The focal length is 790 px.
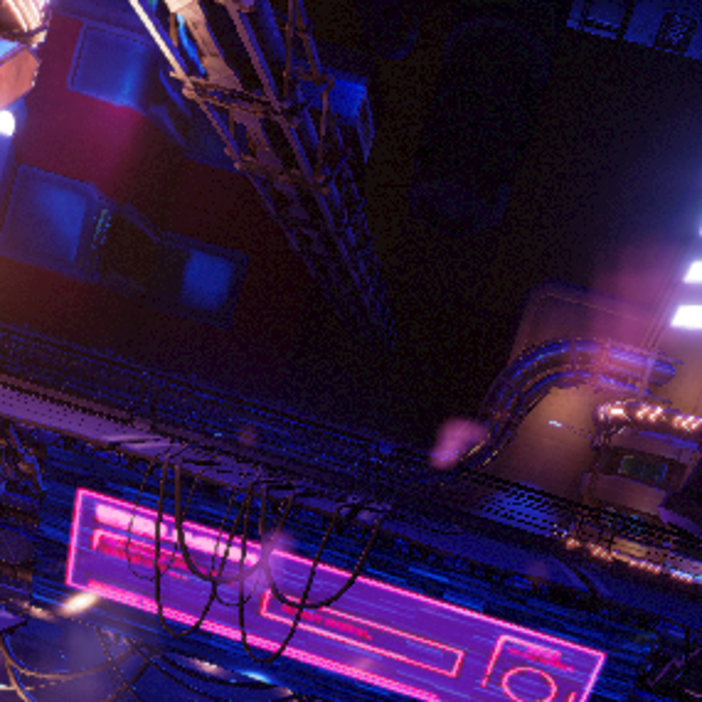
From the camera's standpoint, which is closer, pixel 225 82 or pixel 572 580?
pixel 572 580

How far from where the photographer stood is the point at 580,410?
48961 millimetres

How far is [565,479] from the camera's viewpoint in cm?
4845

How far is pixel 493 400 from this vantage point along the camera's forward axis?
4285 cm

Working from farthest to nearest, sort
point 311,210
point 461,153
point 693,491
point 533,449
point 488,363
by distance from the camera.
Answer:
1. point 488,363
2. point 461,153
3. point 533,449
4. point 311,210
5. point 693,491

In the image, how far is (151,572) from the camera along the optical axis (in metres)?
18.0

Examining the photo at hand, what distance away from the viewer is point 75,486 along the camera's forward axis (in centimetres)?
1795

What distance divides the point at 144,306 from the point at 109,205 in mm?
8481

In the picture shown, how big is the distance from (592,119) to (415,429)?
3268cm

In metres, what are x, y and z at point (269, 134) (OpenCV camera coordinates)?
(-2.19, -5.70, 23.30)

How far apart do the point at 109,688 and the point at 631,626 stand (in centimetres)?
3008

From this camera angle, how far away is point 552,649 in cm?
1642

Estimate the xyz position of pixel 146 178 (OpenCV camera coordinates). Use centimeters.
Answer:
(-1251, -1003, 5182)

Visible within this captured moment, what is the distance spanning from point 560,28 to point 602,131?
1589 centimetres

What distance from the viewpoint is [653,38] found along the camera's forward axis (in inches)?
2719

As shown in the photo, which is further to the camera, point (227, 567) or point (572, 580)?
point (227, 567)

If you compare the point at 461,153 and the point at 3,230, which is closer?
the point at 3,230

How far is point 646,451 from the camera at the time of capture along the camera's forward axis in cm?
4025

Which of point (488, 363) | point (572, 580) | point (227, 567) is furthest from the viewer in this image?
point (488, 363)

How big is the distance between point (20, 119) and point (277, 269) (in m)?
17.1

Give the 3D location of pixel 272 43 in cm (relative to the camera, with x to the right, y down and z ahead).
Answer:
(-158, -610, 1776)

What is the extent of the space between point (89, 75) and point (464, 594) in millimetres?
43005

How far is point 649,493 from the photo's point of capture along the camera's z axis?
1557 inches
